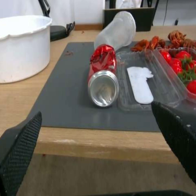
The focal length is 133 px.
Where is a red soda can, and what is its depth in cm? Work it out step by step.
Position in the image: (103, 76)
Edges: (88, 75), (115, 75)
Size in pixels = 115 - 88 = 27 px
Physical size ≈ 4.9 cm
Distance from the camera = focal length * physical size / size in pixels = 133 * 4.9 / 27 = 24.1 cm
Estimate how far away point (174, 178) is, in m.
0.95
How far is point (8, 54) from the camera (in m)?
0.30
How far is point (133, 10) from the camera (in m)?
0.61
